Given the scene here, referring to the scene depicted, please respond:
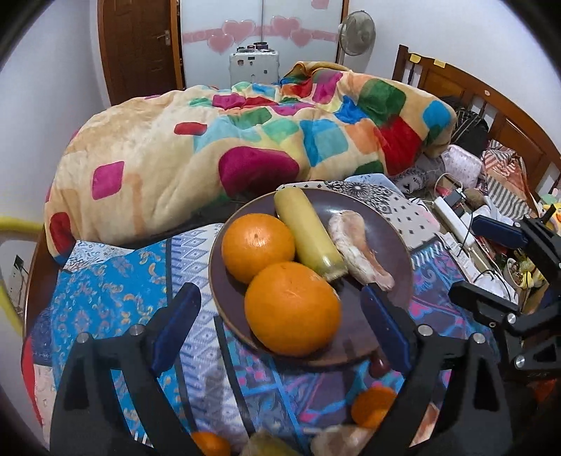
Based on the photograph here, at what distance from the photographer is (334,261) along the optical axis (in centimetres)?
17.3

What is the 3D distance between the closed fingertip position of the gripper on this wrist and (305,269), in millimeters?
18

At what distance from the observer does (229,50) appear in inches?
52.04

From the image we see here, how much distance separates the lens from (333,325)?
119mm

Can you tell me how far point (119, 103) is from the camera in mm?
1621

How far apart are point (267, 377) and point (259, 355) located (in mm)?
20

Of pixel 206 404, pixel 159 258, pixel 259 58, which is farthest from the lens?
pixel 259 58

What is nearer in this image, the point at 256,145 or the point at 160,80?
the point at 256,145

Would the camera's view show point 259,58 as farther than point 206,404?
Yes

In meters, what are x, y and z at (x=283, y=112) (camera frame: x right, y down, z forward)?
(0.005, -0.314, 0.540)

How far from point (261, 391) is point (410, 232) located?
0.793 feet

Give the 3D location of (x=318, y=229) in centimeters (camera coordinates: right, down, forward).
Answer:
(3.4, 0.3, 19.6)

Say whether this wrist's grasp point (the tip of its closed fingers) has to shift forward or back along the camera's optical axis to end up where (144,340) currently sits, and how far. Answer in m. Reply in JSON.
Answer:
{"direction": "back", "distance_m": 0.070}

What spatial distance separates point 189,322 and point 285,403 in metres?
0.11

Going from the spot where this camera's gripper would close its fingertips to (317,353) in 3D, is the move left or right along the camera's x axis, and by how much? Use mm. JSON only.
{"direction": "right", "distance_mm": 27}

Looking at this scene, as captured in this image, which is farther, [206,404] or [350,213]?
[350,213]

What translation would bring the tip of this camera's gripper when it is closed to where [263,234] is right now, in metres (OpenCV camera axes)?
(-0.014, -0.028, 0.038)

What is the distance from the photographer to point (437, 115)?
0.41m

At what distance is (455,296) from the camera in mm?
96

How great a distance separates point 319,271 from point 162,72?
8.394 feet

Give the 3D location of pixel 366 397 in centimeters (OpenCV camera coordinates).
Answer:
(6.7, 13.4, 11.9)

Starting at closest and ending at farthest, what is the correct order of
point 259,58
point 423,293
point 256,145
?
point 423,293, point 256,145, point 259,58

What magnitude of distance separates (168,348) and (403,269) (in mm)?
203

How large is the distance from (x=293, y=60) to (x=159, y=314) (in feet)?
6.97

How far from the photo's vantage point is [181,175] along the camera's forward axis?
36.5 cm

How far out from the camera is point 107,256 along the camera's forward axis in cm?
25.8

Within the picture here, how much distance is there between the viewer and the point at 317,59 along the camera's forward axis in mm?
1558
